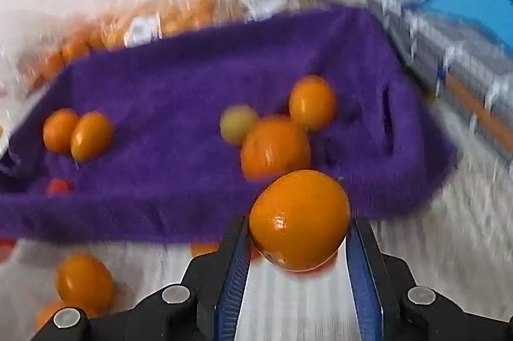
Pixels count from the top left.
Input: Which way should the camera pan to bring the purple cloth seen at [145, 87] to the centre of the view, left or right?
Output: left
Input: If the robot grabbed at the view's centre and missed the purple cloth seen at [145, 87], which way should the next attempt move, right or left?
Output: left
